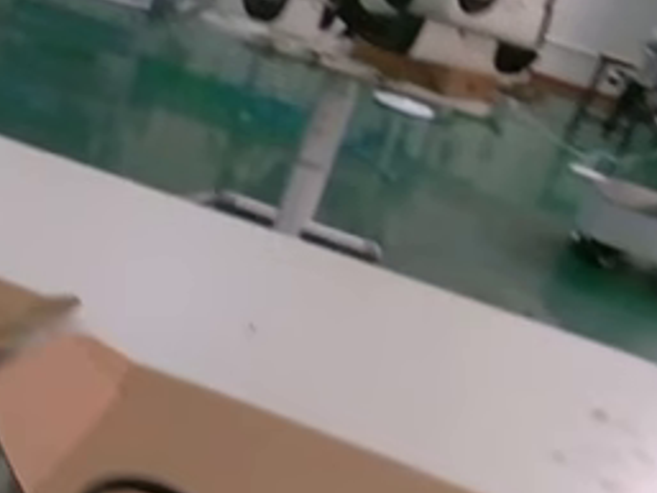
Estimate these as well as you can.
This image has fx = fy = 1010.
**Find the depth of the surface at (486, 37).**
184.1 cm.

**For this image, is the camera closer to the surface at (346, 473) or not, when compared with the surface at (515, 14)? Reply YES or NO.**
YES.

**In terms of depth, which comes first from the camera: the surface at (371, 481) or the surface at (190, 272)?**
The surface at (371, 481).

**Is the surface at (405, 432) at less than 30 cm from the camera? Reply YES or NO.**
NO.

